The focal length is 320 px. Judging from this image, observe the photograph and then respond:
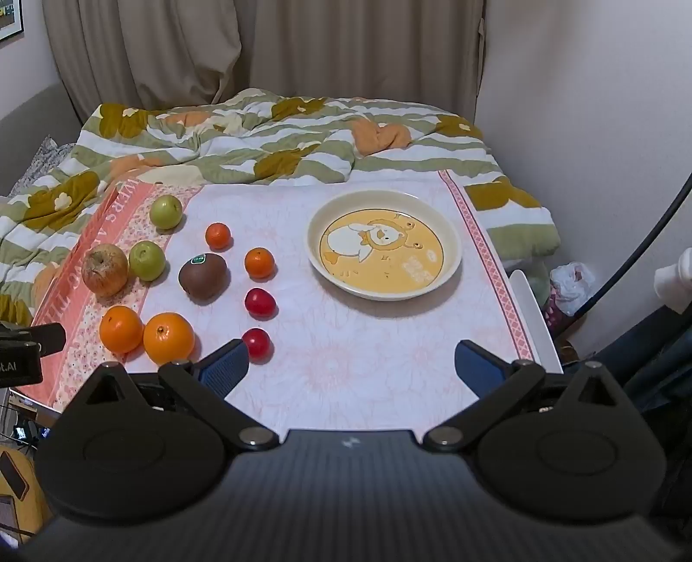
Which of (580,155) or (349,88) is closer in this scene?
(580,155)

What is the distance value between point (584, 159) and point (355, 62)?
1111 millimetres

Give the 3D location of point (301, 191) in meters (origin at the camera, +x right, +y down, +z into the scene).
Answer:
(-0.079, -0.123, 0.525)

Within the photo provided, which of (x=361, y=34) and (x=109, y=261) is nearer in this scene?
(x=109, y=261)

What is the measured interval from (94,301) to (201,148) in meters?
0.802

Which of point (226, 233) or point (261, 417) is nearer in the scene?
point (261, 417)

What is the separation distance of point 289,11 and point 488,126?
1.055m

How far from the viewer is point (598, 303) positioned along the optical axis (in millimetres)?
704

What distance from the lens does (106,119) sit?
0.920 metres

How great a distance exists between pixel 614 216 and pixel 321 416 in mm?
841

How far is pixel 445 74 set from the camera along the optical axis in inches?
53.91

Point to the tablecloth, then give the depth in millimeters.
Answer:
[346,359], 328 millimeters

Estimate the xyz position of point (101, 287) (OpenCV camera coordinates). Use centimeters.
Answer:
(-32.6, 2.9, 33.2)

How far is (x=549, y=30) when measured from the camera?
0.691m

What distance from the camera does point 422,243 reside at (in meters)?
0.440

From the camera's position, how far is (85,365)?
29.2 centimetres

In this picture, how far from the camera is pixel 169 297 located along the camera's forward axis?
1.218 feet

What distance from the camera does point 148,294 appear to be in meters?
0.373
